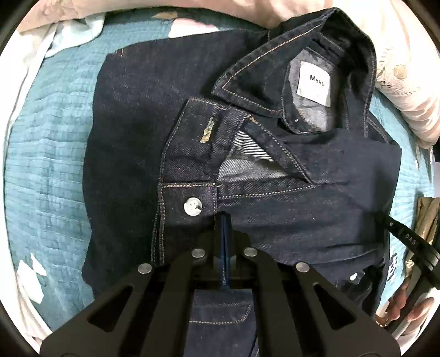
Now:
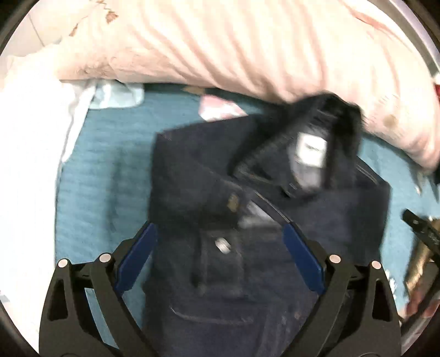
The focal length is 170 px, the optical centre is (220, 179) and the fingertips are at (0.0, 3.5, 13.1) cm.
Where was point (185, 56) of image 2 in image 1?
out of view
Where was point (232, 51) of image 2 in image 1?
out of view
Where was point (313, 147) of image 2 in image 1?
[317, 78]
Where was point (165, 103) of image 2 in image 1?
[128, 31]
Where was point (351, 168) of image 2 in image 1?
[362, 114]
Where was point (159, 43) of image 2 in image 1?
out of view
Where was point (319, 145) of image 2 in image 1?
[323, 79]
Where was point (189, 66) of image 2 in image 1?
out of view
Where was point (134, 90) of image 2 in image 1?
[93, 23]
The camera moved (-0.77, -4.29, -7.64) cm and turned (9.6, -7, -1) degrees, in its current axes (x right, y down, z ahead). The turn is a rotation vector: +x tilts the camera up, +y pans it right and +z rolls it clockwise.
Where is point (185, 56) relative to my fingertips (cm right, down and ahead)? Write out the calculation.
Match in image 1: out of view, so can't triangulate
Depth ≈ 15.5 cm
Right of the camera ≈ -4.1 cm
Down from the camera ≈ -14.1 cm
Offset = (right, down, depth) - fingertips = (-4.1, -14.1, 15.5) - (0.0, 3.5, 13.1) = (-4.1, -17.6, 2.4) cm
Would the fingertips close on that exact spot? no
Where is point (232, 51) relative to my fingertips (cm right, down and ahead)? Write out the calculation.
Match in image 1: out of view, so can't triangulate
Depth ≈ 14.8 cm
Right of the camera ≈ 1.3 cm
Down from the camera ≈ -14.1 cm
Offset = (right, down, depth) - fingertips = (1.3, -14.1, 14.8) - (0.0, 3.5, 13.1) = (1.3, -17.6, 1.7) cm
Would the fingertips close on that exact spot? no
